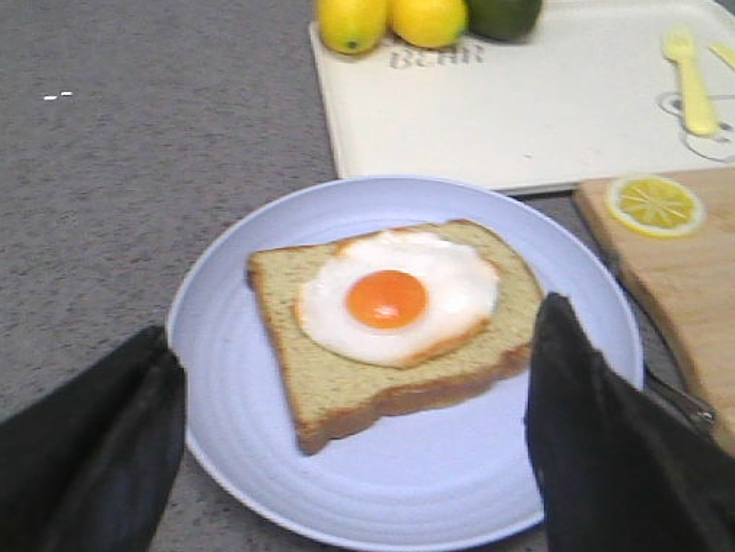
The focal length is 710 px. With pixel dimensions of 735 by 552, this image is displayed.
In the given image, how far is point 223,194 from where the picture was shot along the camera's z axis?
0.463m

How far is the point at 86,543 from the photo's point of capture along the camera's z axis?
0.272 feet

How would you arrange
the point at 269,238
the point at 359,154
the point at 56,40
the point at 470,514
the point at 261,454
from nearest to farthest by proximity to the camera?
the point at 470,514 < the point at 261,454 < the point at 269,238 < the point at 359,154 < the point at 56,40

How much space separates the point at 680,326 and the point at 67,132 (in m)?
0.420

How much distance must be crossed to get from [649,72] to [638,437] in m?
0.561

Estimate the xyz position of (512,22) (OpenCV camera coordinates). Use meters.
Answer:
(0.120, -0.209, 0.580)

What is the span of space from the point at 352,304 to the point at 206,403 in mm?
81

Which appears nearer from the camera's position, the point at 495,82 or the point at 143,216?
the point at 143,216

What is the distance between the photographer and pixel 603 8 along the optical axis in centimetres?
65.1

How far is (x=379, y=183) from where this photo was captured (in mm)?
425

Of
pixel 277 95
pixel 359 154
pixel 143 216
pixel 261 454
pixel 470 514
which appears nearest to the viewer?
pixel 470 514

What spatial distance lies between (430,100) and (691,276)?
0.240m

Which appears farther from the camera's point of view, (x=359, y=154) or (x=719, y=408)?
(x=359, y=154)

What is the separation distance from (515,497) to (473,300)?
3.64 inches

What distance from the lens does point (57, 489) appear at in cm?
7.7

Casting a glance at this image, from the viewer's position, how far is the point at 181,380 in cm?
11.0

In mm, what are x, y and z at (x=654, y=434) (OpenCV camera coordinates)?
(33, 18, 83)

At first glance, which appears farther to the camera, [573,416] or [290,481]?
[290,481]

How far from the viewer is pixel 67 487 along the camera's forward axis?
0.258ft

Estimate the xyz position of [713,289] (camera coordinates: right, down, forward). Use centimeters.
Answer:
(18.5, 0.7, 38.5)

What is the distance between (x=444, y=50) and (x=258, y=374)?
0.359 meters

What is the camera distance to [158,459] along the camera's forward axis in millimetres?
102

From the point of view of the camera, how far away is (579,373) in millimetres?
98
